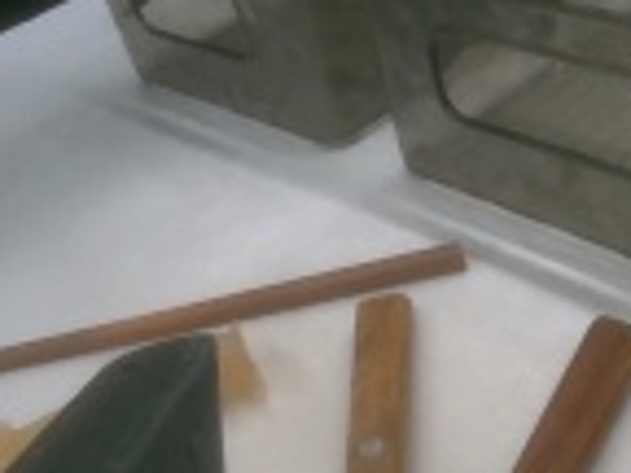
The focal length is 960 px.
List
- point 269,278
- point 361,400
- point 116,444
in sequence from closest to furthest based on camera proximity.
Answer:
point 116,444, point 361,400, point 269,278

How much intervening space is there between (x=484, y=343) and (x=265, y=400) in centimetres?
6.3

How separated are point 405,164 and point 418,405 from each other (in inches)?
4.56

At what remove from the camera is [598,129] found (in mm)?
267

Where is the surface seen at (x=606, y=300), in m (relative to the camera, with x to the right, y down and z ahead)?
(0.082, 0.018, 0.261)

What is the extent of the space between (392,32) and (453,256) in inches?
2.86

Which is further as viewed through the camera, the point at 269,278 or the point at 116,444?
the point at 269,278

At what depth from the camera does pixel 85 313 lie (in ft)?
1.066

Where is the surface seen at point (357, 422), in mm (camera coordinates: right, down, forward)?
(11, 46, 234)

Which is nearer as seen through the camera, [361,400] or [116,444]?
[116,444]

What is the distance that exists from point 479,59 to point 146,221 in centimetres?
14.5

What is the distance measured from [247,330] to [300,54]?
111 mm

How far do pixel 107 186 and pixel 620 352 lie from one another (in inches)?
9.17

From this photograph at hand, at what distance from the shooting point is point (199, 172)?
382mm

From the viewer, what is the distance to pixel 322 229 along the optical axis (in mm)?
328

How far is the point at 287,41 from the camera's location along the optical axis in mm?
353

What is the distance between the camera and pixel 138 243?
35.2 cm

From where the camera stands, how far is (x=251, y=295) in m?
0.304

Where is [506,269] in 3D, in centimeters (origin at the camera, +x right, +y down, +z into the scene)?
(5.8, 1.0, 28.4)

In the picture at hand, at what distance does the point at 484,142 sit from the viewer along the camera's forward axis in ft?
0.972

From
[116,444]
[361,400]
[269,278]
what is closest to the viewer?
[116,444]

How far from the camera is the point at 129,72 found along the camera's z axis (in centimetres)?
48.0
